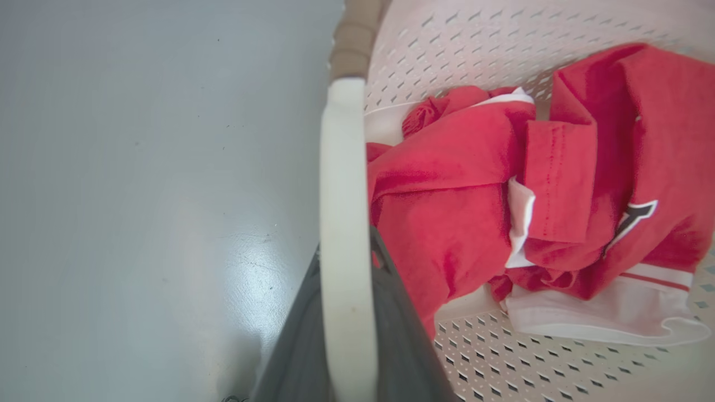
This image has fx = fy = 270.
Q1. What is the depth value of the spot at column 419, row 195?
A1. 5.7 in

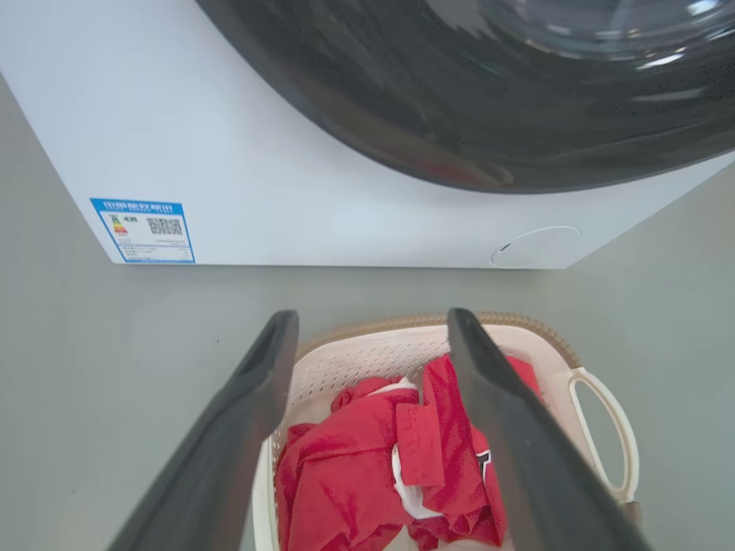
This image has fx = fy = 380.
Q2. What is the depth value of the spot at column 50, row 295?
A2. 14.9 in

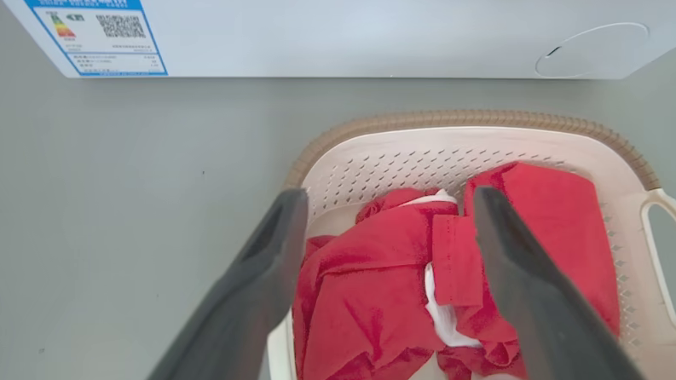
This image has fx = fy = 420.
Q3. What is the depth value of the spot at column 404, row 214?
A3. 12.5 in

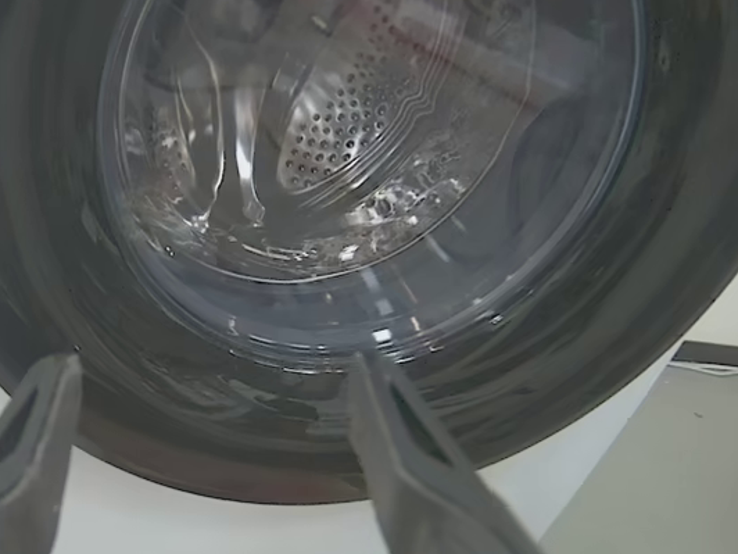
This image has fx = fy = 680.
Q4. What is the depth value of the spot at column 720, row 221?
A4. 17.7 in

